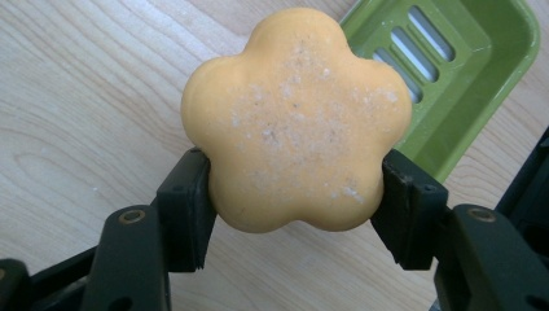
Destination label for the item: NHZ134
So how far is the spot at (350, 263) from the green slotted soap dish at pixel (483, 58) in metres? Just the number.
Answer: 0.152
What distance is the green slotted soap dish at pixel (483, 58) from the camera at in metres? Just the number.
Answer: 0.174
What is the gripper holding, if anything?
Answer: It is holding a yellowish-orange, flower-shaped object that looks like a bar of soap.
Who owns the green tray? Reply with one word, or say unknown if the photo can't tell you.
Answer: Unknown
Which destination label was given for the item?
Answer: NHZ134
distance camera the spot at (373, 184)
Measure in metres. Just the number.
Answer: 0.076
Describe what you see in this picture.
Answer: A black two-fingered gripper is closed around a yellowish-orange, flower-shaped object with pale specks on its top. Behind it is a green tray with slots, resting on a light wood-grain surface.
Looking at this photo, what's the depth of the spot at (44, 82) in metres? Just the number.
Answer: 0.138
